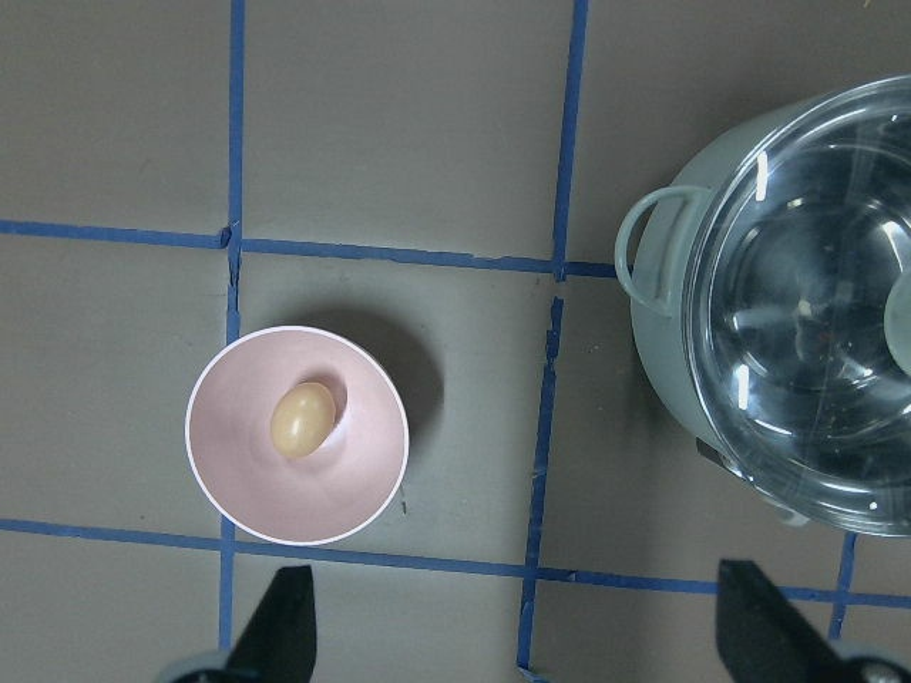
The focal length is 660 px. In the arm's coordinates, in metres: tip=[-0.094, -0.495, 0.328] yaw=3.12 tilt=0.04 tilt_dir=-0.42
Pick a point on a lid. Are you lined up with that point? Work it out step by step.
Lid: at (799, 292)
Going straight down, the gripper lands at: (494, 375)
Offset right in the image ≈ 0.205 m
Offset up in the image ≈ 0.059 m
Image right, in the arm's axes = (cos(yaw), sin(yaw)) = (cos(3.12), sin(3.12)) = (-1.000, 0.022)
Image up, in the arm's axes = (-sin(yaw), cos(yaw)) = (-0.022, -1.000)
Move = offset right × image right + offset up × image up = 0.205 × (-1.000, 0.022) + 0.059 × (-0.022, -1.000) = (-0.206, -0.054) m
New position = tip + move = (-0.094, -0.495) + (-0.206, -0.054) = (-0.300, -0.549) m
Distance to move = √((-0.206)² + (-0.054)²) = 0.213 m
Lined up (within 0.02 m)? 0.213 ≥ 0.02, so no
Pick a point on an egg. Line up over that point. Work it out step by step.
Egg: at (302, 426)
Going straight down, the gripper lands at: (494, 375)
Offset right in the image ≈ -0.138 m
Offset up in the image ≈ -0.029 m
Image right, in the arm's axes = (cos(yaw), sin(yaw)) = (cos(3.12), sin(3.12)) = (-1.000, 0.022)
Image up, in the arm's axes = (-sin(yaw), cos(yaw)) = (-0.022, -1.000)
Move = offset right × image right + offset up × image up = -0.138 × (-1.000, 0.022) + (-0.029) × (-0.022, -1.000) = (0.139, 0.026) m
New position = tip + move = (-0.094, -0.495) + (0.139, 0.026) = (0.045, -0.469) m
Distance to move = √(0.139² + 0.026²) = 0.141 m
Lined up to begin with (within 0.02 m)? 0.141 ≥ 0.02, so no
